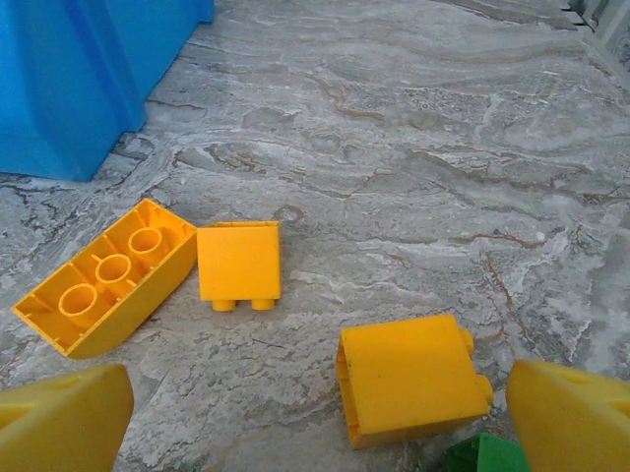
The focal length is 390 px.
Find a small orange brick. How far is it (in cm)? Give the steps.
Location: (239, 261)
Endpoints: (198, 267), (281, 265)
Span in pixels = sqrt((281 - 198)^2 + (267 - 265)^2) = 83 px
Physical span: about 3.2 cm
Depth = focal length * physical span / span in pixels = 390 * 3.2 / 83 = 15.0 cm
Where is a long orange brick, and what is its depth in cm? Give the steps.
Location: (103, 290)
Endpoints: (86, 247), (146, 320)
Span in pixels = sqrt((146 - 86)^2 + (320 - 247)^2) = 94 px
Physical span: about 3.7 cm
Depth = focal length * physical span / span in pixels = 390 * 3.7 / 94 = 15.4 cm
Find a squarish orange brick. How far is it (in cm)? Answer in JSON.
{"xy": [409, 379], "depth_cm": 11.5}
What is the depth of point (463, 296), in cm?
16.7
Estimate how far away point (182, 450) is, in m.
0.130
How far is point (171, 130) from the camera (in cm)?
22.9
